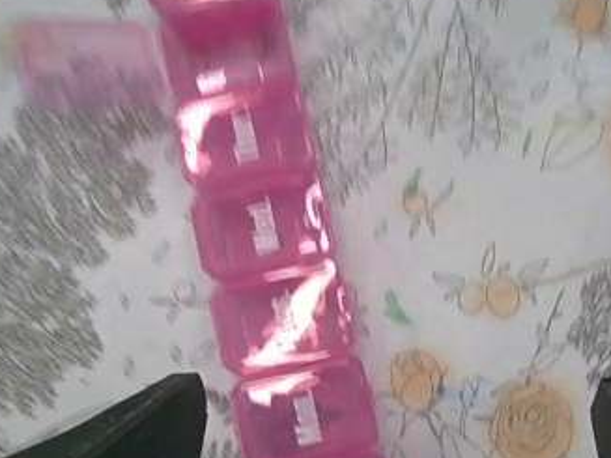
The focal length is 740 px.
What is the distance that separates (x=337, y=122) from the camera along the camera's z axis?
0.817 ft

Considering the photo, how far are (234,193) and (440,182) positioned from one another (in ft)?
0.220

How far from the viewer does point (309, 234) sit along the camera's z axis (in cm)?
22.2

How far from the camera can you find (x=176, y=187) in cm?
25.0

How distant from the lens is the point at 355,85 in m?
0.251

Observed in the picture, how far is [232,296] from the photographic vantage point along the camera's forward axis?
0.217 m

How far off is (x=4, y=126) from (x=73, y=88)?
0.026m

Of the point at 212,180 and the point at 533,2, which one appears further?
the point at 533,2

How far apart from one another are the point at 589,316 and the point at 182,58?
156 millimetres

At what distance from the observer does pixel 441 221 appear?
0.779 feet

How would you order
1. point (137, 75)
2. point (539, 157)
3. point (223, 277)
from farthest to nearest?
point (137, 75), point (539, 157), point (223, 277)

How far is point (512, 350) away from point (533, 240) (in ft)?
0.121

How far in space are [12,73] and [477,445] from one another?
0.197 metres

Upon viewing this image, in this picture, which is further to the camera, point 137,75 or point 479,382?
point 137,75

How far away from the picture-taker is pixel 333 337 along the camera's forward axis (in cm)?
21.2

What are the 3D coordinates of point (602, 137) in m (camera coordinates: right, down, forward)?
(0.099, -0.031, 0.238)

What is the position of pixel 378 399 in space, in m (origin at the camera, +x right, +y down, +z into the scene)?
(0.023, 0.053, 0.226)

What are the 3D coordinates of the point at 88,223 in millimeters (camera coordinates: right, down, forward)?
(-69, -1, 250)

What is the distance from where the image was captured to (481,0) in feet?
0.833

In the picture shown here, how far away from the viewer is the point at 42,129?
0.260 m

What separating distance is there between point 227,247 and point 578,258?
11.1 centimetres

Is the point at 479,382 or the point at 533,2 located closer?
the point at 479,382

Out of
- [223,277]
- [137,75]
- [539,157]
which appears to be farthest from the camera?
[137,75]
